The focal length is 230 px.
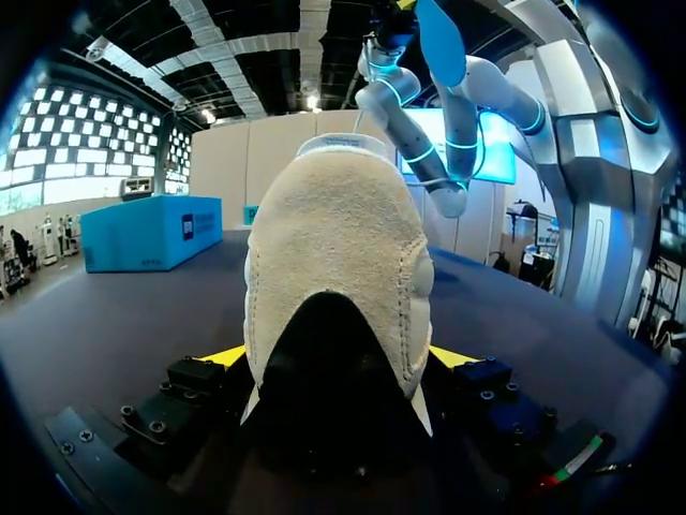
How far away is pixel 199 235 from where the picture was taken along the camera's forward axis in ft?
1.580

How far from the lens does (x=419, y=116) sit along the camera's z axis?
5.417ft

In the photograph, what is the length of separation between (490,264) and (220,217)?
2.800m

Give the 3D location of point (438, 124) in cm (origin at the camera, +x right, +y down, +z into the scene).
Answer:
(86.2, -121.5, 159.8)

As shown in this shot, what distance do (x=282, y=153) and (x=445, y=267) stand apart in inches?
87.29

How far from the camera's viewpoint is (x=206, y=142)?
6.809ft

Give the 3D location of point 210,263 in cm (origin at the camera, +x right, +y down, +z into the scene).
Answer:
(-26.0, 0.1, 39.8)

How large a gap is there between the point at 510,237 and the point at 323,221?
10.146 ft

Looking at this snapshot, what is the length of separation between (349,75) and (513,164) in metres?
4.971

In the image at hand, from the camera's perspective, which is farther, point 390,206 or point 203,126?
point 203,126

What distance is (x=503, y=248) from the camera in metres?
2.376

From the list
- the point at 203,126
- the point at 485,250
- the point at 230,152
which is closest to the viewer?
the point at 230,152

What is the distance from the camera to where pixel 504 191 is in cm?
226.8

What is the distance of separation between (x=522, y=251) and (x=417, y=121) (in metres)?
1.940

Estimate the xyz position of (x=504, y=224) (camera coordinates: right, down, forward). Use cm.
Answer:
(215.6, -50.1, 240.5)

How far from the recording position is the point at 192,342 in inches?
6.02

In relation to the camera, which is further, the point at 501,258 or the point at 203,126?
the point at 203,126

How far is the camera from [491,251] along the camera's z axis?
2.395 m

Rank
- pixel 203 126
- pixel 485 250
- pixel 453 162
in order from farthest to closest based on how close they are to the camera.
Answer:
pixel 203 126 > pixel 485 250 > pixel 453 162

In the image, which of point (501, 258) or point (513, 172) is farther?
point (501, 258)

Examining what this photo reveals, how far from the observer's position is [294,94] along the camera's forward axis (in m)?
4.687

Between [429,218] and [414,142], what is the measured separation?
1.985 m

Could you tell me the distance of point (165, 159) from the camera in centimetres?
440.5
